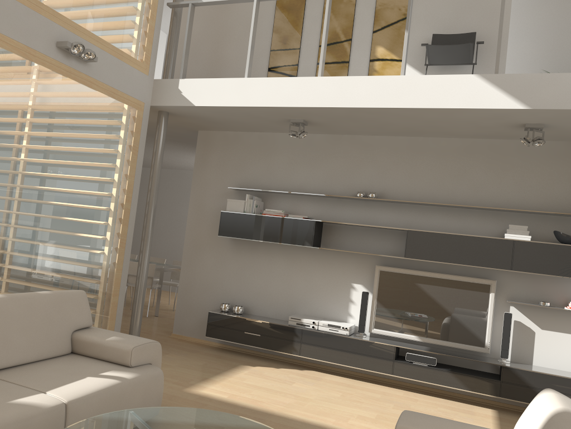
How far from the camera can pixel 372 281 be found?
5.51m

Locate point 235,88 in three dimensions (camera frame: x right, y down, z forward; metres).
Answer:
(-0.52, -1.30, 5.11)

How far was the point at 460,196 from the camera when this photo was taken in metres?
5.25

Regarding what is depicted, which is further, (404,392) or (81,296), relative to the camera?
(404,392)

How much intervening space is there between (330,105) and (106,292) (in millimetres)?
2951

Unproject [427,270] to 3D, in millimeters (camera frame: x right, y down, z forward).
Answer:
(1529, 601, 5307)

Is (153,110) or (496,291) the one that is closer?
(496,291)

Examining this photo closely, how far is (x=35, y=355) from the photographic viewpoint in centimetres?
316

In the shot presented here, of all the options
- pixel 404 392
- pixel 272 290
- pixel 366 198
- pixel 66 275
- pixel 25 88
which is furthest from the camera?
pixel 272 290

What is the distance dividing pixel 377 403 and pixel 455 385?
86 centimetres

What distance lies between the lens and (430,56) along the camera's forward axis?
5136mm

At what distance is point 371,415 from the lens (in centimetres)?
421

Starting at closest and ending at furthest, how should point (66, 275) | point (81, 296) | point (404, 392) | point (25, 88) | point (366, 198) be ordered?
point (81, 296) < point (25, 88) < point (66, 275) < point (404, 392) < point (366, 198)

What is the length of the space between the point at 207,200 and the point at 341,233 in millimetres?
1831

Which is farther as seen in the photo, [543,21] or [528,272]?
[543,21]

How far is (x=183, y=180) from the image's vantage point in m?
11.0

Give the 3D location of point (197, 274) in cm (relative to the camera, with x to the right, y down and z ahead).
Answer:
(-112, 77, 632)

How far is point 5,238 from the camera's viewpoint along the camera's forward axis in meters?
3.95

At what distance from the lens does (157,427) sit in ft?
8.26

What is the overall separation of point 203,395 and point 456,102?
3333 millimetres

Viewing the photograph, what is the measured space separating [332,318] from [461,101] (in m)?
2.73

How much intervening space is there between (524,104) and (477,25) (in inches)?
66.9

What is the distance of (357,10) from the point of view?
587 centimetres
